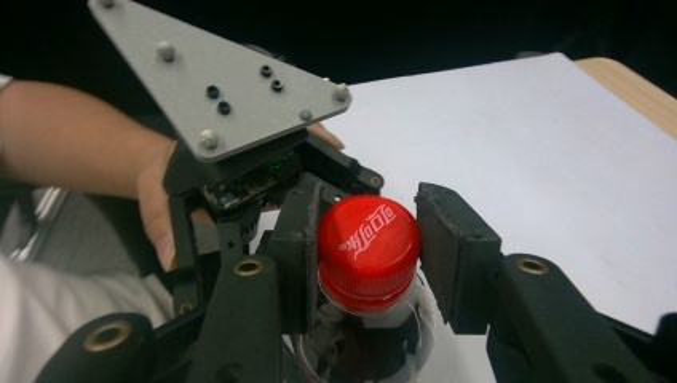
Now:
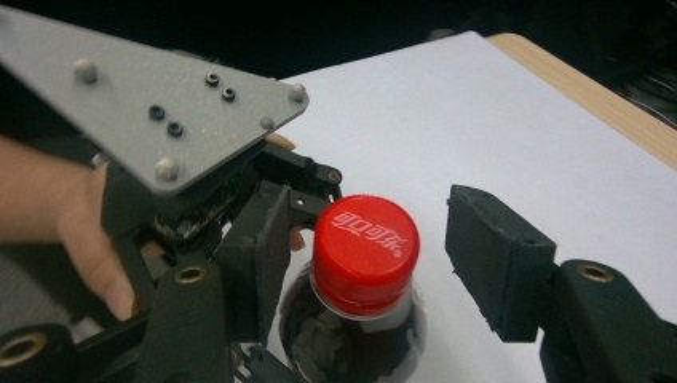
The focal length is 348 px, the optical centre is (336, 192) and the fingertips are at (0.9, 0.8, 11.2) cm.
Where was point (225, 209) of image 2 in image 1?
[266, 191]
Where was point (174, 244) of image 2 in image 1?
[217, 212]
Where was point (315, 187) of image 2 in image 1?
[357, 189]
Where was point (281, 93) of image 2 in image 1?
[326, 91]
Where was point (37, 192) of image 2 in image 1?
[134, 153]
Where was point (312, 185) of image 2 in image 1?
[354, 187]
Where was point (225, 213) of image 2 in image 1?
[267, 194]
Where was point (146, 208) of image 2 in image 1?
[199, 176]
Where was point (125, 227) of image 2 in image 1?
[180, 189]
